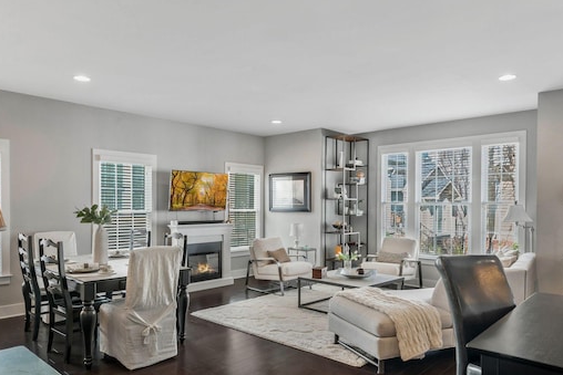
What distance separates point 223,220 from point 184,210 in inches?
34.6

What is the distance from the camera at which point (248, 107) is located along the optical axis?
582 centimetres

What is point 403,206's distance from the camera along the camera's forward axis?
723cm

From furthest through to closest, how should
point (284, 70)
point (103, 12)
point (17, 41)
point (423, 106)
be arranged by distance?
point (423, 106)
point (284, 70)
point (17, 41)
point (103, 12)

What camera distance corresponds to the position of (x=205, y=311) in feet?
17.0

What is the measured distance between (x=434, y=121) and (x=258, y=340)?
4.59 meters

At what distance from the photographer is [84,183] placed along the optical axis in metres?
5.65

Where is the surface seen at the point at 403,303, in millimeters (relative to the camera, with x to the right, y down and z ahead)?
(1062, 1009, 3498)

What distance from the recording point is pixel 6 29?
129 inches

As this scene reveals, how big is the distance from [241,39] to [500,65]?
8.35 feet

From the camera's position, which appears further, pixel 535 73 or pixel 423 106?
pixel 423 106

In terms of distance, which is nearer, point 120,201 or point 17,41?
point 17,41

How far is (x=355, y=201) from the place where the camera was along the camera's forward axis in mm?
7773

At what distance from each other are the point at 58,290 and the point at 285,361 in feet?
7.04

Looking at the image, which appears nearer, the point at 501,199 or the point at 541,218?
the point at 541,218

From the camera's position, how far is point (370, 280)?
197 inches

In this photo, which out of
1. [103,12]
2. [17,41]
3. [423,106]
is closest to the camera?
[103,12]

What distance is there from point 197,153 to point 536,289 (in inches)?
210

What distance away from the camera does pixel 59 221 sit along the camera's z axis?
17.6ft

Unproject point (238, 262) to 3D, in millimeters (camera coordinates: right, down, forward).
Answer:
(-802, 1424, 7677)

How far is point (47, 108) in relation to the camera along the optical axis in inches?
211

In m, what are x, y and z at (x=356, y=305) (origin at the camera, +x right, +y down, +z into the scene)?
(0.67, 1.07, 3.64)

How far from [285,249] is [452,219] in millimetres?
2797
